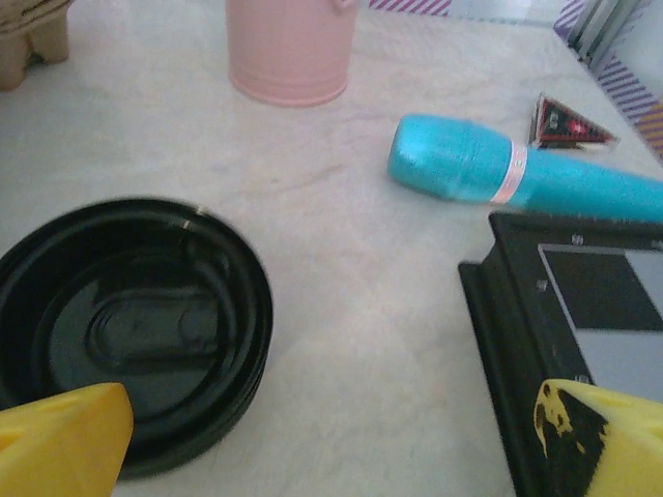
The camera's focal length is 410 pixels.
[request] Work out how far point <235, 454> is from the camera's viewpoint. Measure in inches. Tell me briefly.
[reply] Looks like 5.9 inches.
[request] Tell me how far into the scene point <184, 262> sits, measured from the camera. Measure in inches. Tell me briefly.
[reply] Around 6.0 inches.
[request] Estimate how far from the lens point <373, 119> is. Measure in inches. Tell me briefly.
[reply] Roughly 11.4 inches.
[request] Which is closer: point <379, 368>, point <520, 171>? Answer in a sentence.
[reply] The nearer one is point <379, 368>.
